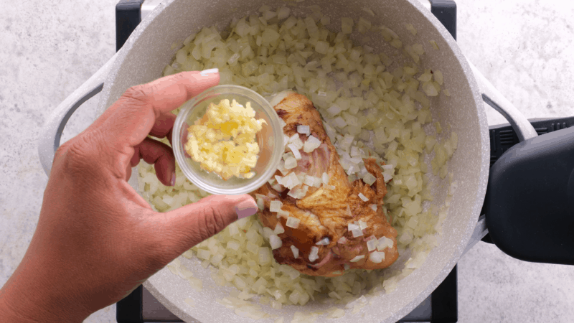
the minced garlic at (225, 139) z-depth - 11.4 in
sensor-to-pot handle at (516, 124) distance - 12.0 in
the pot handle at (516, 124) / the browned chicken piece at (326, 205) distance - 5.0 in
the browned chicken piece at (326, 205) z distance from camera - 12.8 in
camera depth of point (234, 253) - 13.7 in
lens-to-small glass bowl at (262, 137) distance - 12.3 in
farther-by point (506, 15) vs point (308, 222) - 4.4 in
